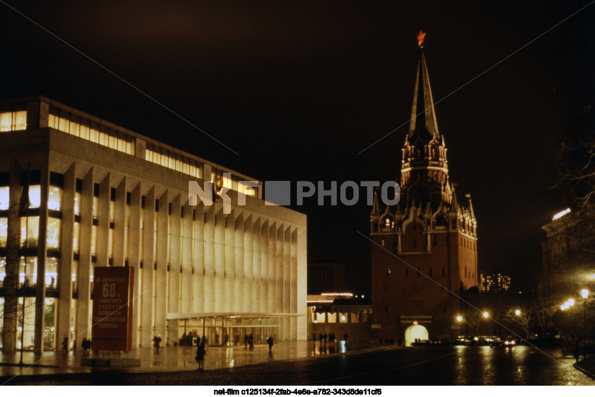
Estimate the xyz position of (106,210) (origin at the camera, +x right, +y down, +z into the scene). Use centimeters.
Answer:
(-1435, 94, 5462)

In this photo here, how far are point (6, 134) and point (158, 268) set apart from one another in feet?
55.8

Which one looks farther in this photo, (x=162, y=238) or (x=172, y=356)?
(x=162, y=238)

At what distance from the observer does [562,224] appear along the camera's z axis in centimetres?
3381

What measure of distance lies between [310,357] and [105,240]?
19803mm

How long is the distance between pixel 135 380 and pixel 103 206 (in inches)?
1218

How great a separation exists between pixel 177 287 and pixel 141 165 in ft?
36.2

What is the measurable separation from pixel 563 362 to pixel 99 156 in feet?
115

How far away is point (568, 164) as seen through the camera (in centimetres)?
2586

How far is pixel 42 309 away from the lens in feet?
156

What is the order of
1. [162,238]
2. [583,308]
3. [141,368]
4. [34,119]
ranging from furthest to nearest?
1. [162,238]
2. [34,119]
3. [583,308]
4. [141,368]

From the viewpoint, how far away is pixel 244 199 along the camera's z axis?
246 ft

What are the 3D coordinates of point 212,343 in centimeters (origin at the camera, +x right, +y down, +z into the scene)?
(-753, 1285, 6469)

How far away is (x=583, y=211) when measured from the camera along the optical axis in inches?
1135

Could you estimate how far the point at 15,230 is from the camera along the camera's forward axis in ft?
158

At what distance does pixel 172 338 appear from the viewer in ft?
202

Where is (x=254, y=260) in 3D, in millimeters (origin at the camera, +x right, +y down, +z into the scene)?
(-4547, 6614, 77812)

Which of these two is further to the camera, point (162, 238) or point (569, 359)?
point (162, 238)

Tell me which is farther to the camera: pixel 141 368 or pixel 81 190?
pixel 81 190

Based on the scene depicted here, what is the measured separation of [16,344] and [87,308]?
526cm

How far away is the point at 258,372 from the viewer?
29531mm

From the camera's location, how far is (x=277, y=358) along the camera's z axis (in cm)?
4144

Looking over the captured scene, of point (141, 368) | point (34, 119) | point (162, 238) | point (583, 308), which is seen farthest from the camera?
point (162, 238)
